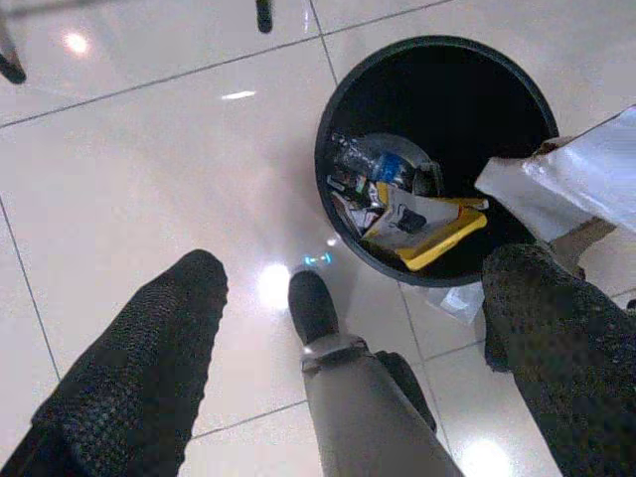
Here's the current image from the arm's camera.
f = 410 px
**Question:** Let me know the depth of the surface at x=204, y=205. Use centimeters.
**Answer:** 61.8 centimeters or so.

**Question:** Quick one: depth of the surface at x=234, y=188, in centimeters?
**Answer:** The depth is 62.1 centimeters.

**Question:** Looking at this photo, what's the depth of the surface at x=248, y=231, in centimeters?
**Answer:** Its depth is about 62.2 centimeters.

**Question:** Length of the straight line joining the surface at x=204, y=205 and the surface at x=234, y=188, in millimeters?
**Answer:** 52 millimeters or so.

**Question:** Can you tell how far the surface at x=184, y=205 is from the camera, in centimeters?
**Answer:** Maybe 61.6 centimeters.

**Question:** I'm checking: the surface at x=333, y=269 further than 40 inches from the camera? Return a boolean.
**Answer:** False

